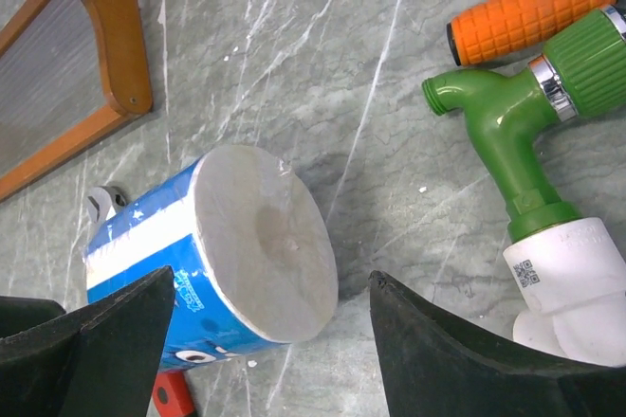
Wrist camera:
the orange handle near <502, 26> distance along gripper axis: 4 inches.
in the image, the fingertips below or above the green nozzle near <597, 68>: Below.
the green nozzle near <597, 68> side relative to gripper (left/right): Right.
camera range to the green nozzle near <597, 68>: 6 inches.
